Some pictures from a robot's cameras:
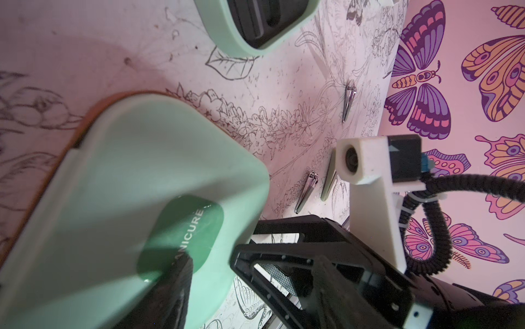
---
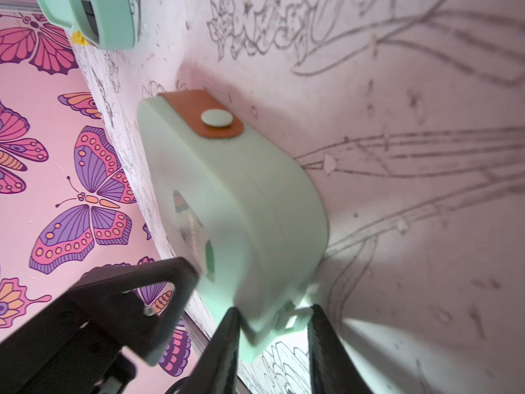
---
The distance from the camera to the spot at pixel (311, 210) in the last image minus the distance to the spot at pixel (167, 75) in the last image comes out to -2.7 in.
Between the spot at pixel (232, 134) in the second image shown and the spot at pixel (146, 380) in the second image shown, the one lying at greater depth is the spot at pixel (146, 380) in the second image shown.
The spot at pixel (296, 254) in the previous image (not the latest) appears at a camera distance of 4.6 in.
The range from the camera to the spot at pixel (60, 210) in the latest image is 19.2 in.
